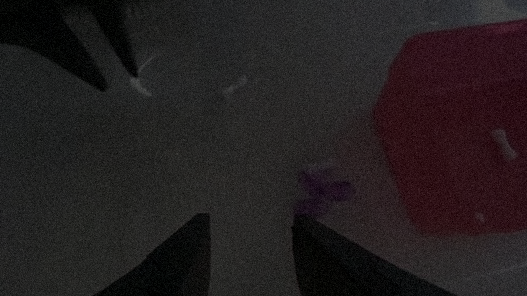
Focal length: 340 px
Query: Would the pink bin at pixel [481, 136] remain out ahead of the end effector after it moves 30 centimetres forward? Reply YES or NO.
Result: NO
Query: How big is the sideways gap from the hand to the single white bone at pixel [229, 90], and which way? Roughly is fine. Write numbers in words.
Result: left: one centimetre
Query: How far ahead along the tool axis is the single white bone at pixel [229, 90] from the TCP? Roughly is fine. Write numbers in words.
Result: eighteen centimetres
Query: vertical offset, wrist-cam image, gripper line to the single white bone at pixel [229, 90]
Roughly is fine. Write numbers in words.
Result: up: two centimetres
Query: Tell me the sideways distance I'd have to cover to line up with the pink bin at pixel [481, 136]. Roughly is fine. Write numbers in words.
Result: right: eighteen centimetres
